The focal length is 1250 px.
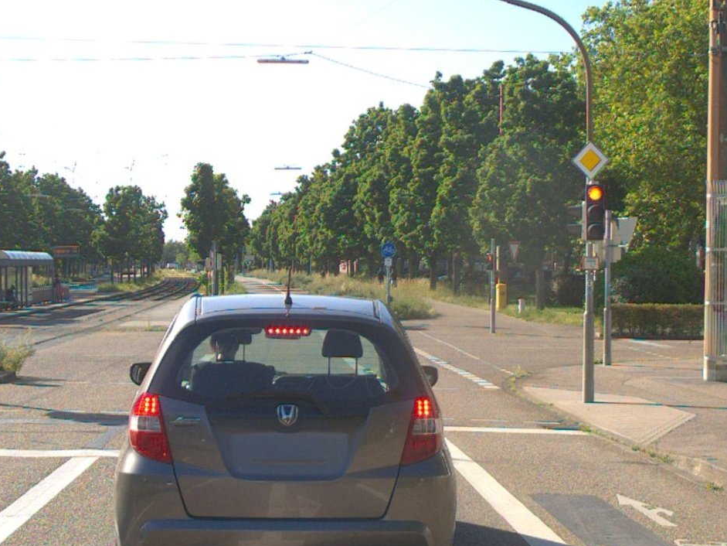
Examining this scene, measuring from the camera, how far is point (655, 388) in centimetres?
2107

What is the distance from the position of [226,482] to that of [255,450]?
8.3 inches

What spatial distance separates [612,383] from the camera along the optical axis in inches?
883

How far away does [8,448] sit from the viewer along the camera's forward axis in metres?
12.4

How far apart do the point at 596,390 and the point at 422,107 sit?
60.4 m

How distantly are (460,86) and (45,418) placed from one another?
215ft

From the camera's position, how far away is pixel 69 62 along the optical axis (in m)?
38.4

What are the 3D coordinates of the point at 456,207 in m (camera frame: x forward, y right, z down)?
(65.85, 4.90, -3.28)

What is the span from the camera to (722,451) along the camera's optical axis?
12.3m

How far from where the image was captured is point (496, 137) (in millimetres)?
65934

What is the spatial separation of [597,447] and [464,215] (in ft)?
174

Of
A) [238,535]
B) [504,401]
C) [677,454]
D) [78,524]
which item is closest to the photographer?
[238,535]

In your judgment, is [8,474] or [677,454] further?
[677,454]

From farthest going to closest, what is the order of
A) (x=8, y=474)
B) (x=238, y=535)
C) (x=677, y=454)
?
(x=677, y=454) → (x=8, y=474) → (x=238, y=535)

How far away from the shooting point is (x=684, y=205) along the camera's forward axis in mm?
61231

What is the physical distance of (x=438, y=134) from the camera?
77532 mm

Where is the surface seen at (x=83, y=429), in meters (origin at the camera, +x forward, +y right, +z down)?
(14.12, -3.21, 1.71)

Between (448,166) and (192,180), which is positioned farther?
(448,166)

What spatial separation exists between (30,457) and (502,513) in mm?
4963

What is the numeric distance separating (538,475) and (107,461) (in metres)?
3.96

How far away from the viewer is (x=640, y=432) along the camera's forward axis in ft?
49.0

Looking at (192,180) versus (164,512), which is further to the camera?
(192,180)

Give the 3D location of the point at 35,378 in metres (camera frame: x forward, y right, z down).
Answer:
(22.52, -5.97, 1.84)
